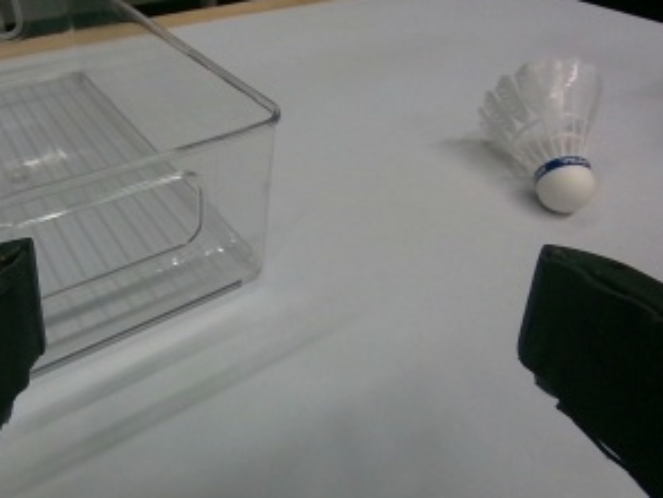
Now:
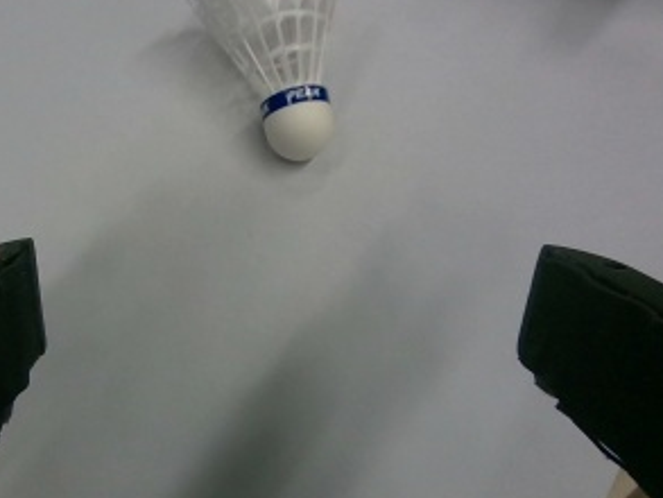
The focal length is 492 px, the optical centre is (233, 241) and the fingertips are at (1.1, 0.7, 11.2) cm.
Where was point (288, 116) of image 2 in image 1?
[563, 173]
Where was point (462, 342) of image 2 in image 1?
out of view
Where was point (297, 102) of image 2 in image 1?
[571, 165]
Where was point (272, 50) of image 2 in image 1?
[552, 135]
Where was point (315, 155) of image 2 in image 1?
[577, 209]
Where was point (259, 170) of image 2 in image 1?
[527, 215]
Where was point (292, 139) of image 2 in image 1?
[561, 192]
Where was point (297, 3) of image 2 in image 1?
[574, 110]
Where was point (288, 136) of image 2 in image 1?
[558, 190]
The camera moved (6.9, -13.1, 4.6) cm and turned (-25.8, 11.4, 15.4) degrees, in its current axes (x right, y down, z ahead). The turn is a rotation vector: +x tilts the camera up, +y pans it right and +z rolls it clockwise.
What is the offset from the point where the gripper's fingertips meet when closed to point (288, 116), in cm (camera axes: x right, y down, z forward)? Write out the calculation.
Match in image 1: (563, 173)
Lens distortion: small
With the camera's turn undone = (563, 173) rotated by (25.8, -11.4, -15.4) degrees = (427, -150)
Parallax in y = -150 - 116 = -266 px
Pixels from centre = -150 - 241 = -391 px
Depth = (focal length * move down - pixels from centre * move ahead) / parallax = (492 * (-13.1) - (-391) * 4.6) / (-266) = (-6445.2 - (-1798.6)) / (-266) = -4646.6 / (-266) = 17.5 cm
Right of the camera = (x - centre x) * depth / focal length = (288 - 233) * 17.5 / 492 = 2.0 cm
Down from the camera = (y - centre y) * depth / focal length = (116 - 241) * 17.5 / 492 = -4.4 cm
Offset = (right, down, depth) - fingertips = (2.0, -4.4, 17.5) - (1.1, 0.7, 11.2) = (0.9, -5.1, 6.3) cm
Between the fingers? no
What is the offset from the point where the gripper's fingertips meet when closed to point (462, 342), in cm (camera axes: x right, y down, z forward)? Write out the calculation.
Match in image 1: out of view, so can't triangulate
Estimated depth ~ 16.8 cm
Right of the camera = (x - centre x) * depth / focal length = (462 - 233) * 16.8 / 492 = 7.8 cm
Down from the camera = (y - centre y) * depth / focal length = (342 - 241) * 16.8 / 492 = 3.4 cm
Offset = (right, down, depth) - fingertips = (7.8, 3.4, 16.8) - (1.1, 0.7, 11.2) = (6.7, 2.7, 5.6) cm
Between the fingers? no
